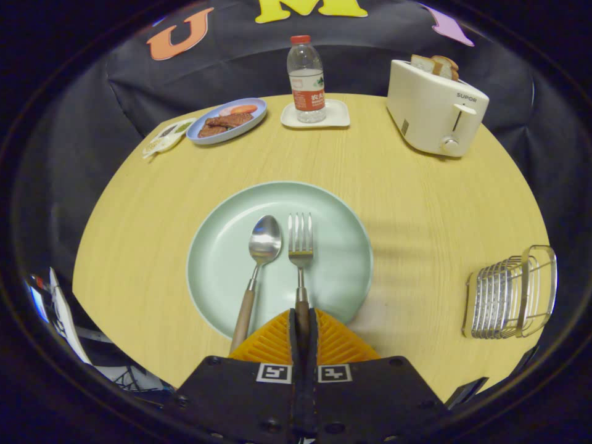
What's the z-distance of pixel <245, 221> from the camera (centimetres)?
Answer:
Roughly 24.5 cm from the viewpoint.
Camera distance of the pale green plate at <339, 259> (centimetres)?
Answer:
Estimated at 20.4 cm.
how far away is the fork at <300, 243> from the camera in this shot
Report lengths in centimetres.
Answer:
21.2 cm.
Give me the range from the camera to the spoon at <263, 246>. Report lengths in centimetres.
Answer:
It's about 21.8 cm away.
Work out how far the white toaster at <435, 105> is from the camera's viewpoint. Report lengths in centimetres.
Answer:
Looks like 17.9 cm.
Which object has the greater depth, pixel <272, 145> or pixel <288, 219>?
Answer:
pixel <272, 145>
Work out how much farther pixel <156, 319> lies from the camera than pixel <463, 300> does. Report lengths in centimetres.
Answer:
4.0 cm, approximately.
